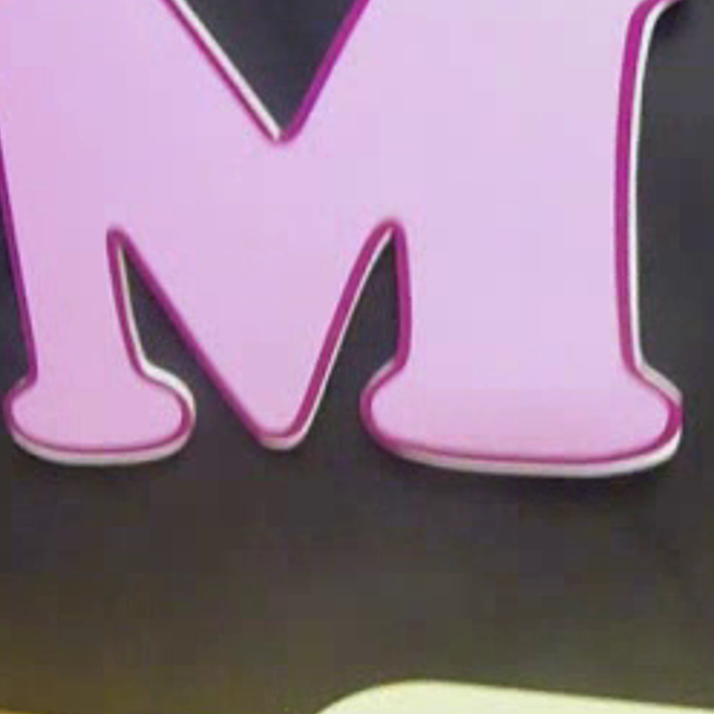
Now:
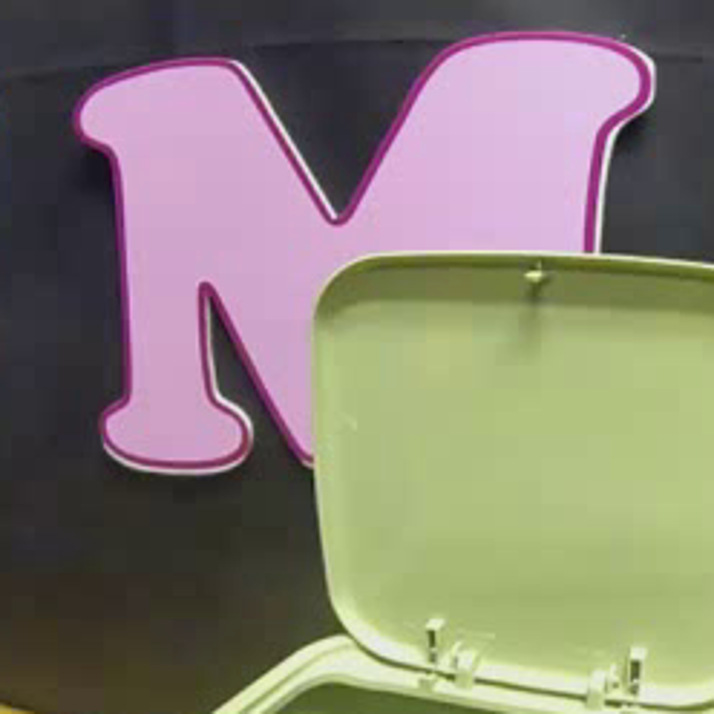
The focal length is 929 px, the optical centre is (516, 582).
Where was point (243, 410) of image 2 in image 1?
[178, 380]
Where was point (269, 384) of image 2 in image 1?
[208, 346]
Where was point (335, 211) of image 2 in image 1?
[278, 127]
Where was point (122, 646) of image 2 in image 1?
[69, 644]
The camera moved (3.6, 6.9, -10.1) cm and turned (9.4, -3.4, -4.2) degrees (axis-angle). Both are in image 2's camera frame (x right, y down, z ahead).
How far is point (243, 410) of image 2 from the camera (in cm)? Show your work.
In image 1: (178, 380)
Lens distortion: too large to triangulate
Depth by eye ≈ 54.0 cm
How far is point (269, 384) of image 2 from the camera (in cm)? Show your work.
In image 1: (208, 346)
Lens distortion: too large to triangulate
Depth by eye ≈ 52.8 cm
